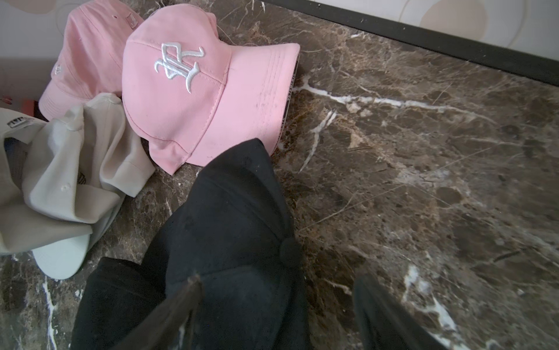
Relative to the end effector, the pink cap at (204, 101) falls on the left.
Only counting the approach direction, the pink cap at (204, 101) is forward of the fingertip plane by 15.5 centimetres.
